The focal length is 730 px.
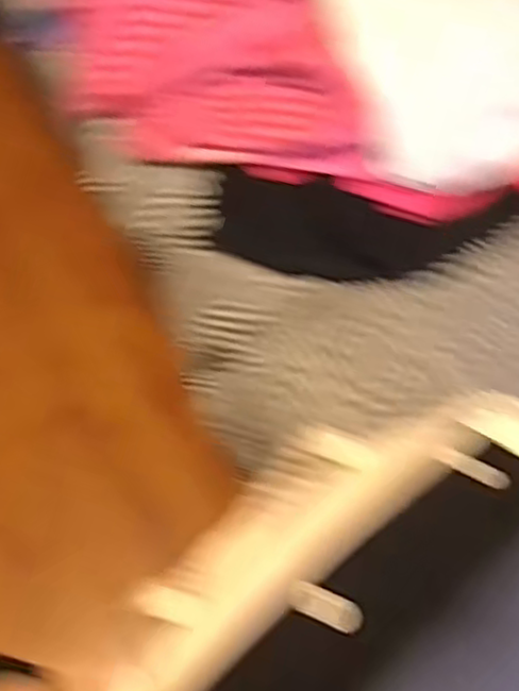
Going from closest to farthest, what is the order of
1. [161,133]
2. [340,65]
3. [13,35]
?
[340,65] → [161,133] → [13,35]

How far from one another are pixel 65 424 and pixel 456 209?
638 millimetres

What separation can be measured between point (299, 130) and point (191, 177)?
0.447ft

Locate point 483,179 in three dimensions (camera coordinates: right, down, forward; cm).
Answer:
(23.9, -18.1, 78.4)

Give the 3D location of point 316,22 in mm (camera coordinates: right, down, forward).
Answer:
(62, -345, 742)

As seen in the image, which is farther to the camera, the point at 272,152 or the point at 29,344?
the point at 29,344

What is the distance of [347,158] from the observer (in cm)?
78.0

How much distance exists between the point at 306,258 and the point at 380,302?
0.096 meters

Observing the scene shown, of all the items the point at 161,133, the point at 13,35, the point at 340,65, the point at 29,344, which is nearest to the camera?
the point at 340,65

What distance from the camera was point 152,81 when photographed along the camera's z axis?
847mm

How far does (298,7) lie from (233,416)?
446mm

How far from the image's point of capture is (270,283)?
0.812 meters

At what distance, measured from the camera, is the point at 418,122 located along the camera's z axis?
2.478 ft

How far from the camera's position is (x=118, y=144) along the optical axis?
834 millimetres

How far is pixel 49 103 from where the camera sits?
3.154ft

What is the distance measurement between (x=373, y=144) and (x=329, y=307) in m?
0.182

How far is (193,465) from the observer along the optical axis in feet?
3.466

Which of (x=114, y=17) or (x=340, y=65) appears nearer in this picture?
(x=340, y=65)

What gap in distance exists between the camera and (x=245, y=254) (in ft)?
2.696

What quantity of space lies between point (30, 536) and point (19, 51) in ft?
2.233

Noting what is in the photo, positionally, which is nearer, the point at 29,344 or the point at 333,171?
the point at 333,171

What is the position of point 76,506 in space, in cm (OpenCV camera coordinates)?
(-26.1, 22.2, 105.2)

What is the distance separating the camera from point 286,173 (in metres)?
0.796
